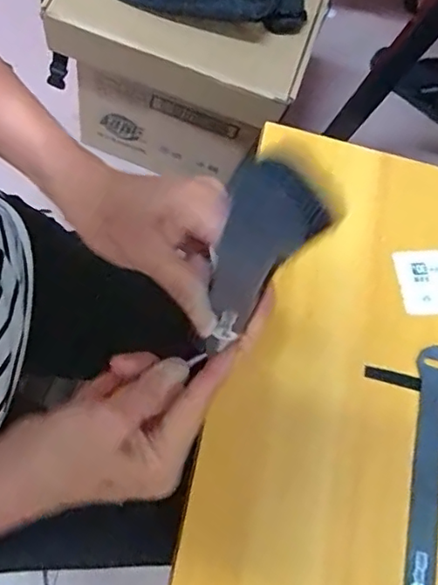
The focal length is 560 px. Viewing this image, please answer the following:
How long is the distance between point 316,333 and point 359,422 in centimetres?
6.6

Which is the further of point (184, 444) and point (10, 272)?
point (10, 272)

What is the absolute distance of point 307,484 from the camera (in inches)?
16.62

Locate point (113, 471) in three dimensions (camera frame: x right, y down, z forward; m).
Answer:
(-0.055, 0.085, 0.288)

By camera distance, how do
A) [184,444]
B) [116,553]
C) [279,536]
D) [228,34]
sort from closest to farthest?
[184,444] < [279,536] < [116,553] < [228,34]

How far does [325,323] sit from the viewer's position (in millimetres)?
444

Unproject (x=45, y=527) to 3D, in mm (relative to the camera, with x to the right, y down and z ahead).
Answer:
(-146, 185, 471)

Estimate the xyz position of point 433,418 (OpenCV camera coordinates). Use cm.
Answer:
(14.6, 8.2, 44.7)

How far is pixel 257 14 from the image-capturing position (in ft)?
2.128

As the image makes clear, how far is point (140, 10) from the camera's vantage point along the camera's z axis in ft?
2.108

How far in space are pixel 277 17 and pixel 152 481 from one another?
0.566 meters

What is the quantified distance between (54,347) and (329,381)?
0.852 ft

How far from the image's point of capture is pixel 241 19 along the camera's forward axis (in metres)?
0.649

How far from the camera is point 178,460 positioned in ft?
0.994

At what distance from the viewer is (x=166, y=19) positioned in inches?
25.32

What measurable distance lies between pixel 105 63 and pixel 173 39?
0.098 meters

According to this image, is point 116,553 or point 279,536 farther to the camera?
point 116,553

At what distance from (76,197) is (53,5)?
0.466m

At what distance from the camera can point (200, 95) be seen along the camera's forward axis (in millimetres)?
673

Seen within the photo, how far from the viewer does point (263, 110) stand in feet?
2.154

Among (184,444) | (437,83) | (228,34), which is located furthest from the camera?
(437,83)

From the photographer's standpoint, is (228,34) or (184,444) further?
(228,34)
